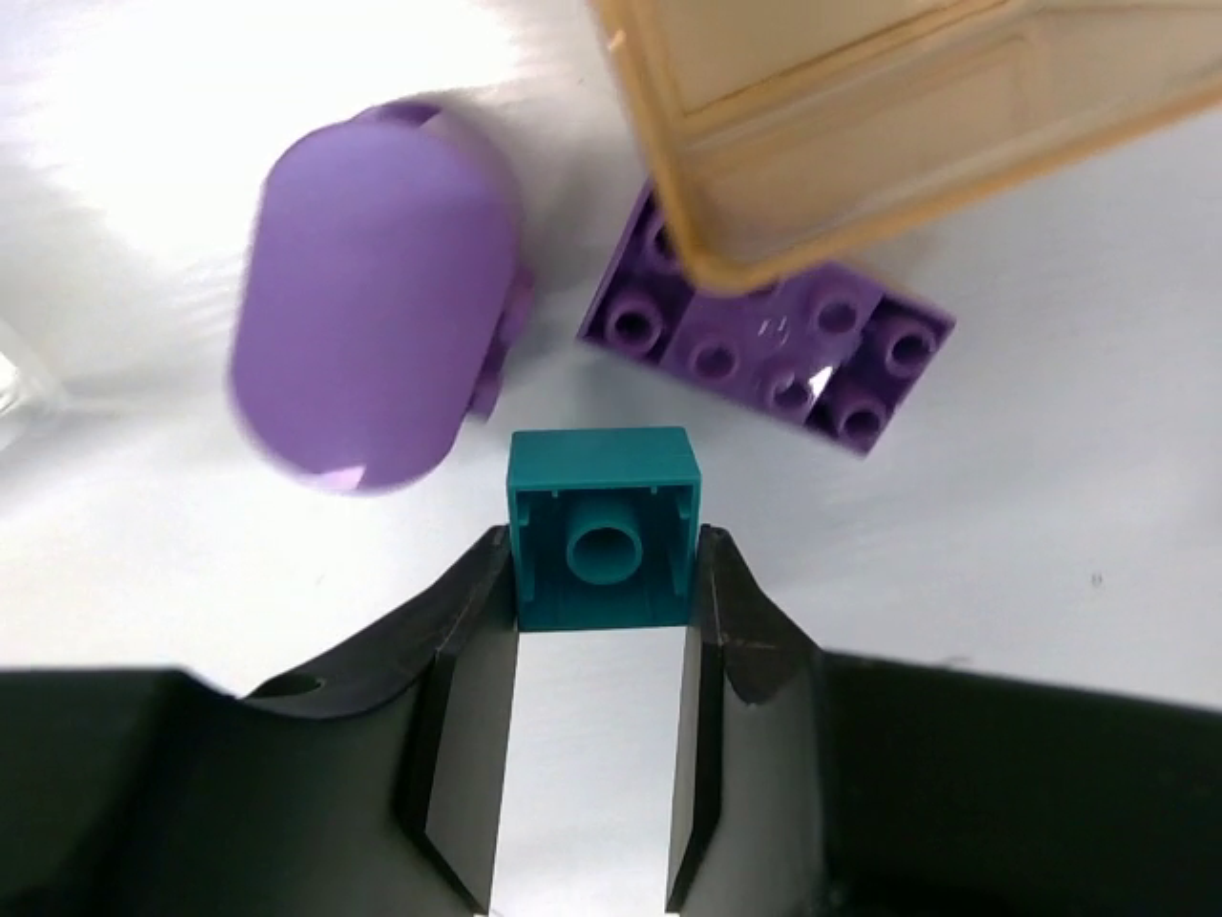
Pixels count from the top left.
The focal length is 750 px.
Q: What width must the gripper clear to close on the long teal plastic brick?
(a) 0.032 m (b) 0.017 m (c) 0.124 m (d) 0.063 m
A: a
